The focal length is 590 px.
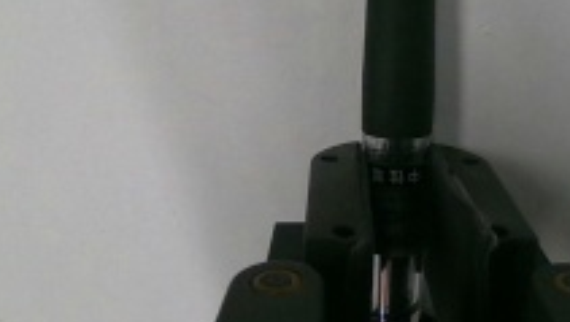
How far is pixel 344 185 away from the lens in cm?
8.4

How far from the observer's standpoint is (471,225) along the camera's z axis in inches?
2.89

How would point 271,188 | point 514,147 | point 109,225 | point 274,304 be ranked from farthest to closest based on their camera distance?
point 109,225
point 271,188
point 514,147
point 274,304

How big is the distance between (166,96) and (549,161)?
3.01 inches

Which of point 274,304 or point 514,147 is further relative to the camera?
point 514,147

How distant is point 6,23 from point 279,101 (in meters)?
0.068

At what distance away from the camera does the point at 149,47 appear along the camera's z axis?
4.88 inches

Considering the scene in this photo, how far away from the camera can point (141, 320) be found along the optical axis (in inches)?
5.74

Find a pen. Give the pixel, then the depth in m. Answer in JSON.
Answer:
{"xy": [401, 41], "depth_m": 0.081}

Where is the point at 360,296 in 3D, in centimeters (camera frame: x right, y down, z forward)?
(1.0, 1.7, 7.4)

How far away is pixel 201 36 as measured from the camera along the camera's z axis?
0.387ft

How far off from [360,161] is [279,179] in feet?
0.105

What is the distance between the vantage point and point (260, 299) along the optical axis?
0.070 m

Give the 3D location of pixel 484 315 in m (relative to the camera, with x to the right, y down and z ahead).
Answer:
(0.025, 0.020, 0.072)

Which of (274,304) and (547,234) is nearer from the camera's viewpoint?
(274,304)

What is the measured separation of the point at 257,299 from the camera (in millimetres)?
70

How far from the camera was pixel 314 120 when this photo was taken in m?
0.112

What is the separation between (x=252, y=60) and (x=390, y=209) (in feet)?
0.142
